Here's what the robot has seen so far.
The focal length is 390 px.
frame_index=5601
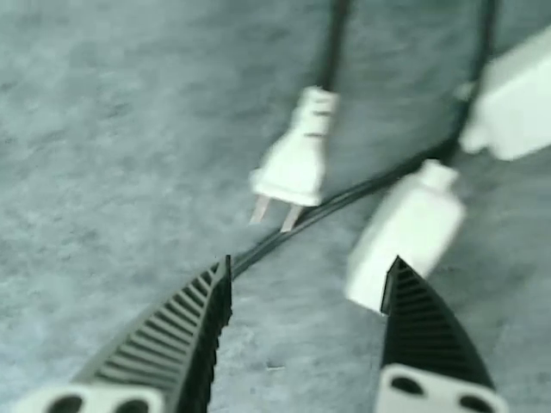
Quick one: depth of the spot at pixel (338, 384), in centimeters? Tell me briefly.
21.1 cm, roughly.
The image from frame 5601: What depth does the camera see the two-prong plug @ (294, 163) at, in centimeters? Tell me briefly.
13.8 cm from the camera.
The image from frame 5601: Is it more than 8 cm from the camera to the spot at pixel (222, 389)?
Yes
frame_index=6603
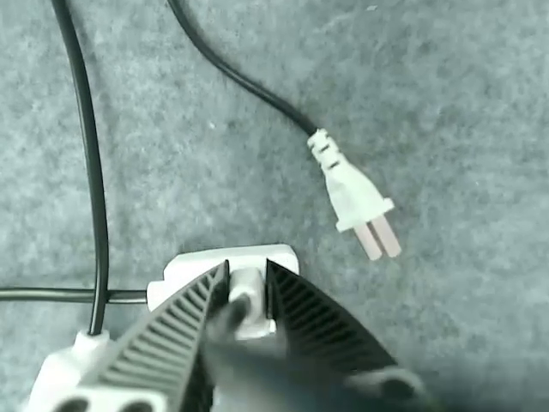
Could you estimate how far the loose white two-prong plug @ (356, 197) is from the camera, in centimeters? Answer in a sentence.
Its depth is about 12.8 cm.
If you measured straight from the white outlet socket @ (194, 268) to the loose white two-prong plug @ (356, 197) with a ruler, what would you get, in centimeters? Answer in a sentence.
I'd say 6.1 cm.
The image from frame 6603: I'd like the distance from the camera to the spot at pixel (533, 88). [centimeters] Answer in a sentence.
That's 13.5 cm.
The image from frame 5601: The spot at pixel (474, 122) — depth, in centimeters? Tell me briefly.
Maybe 13.9 cm.
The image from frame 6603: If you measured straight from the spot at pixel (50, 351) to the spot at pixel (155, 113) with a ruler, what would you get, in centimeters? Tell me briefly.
Around 10.1 cm, point to point.
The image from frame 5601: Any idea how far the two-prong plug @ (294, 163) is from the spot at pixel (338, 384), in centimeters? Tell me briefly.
Close to 13.6 cm.
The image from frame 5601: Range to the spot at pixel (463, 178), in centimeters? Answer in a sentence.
It's 15.6 cm away.
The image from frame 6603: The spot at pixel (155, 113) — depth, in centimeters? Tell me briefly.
13.1 cm or so.
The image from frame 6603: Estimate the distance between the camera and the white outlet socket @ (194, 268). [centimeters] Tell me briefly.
13.7 cm from the camera.
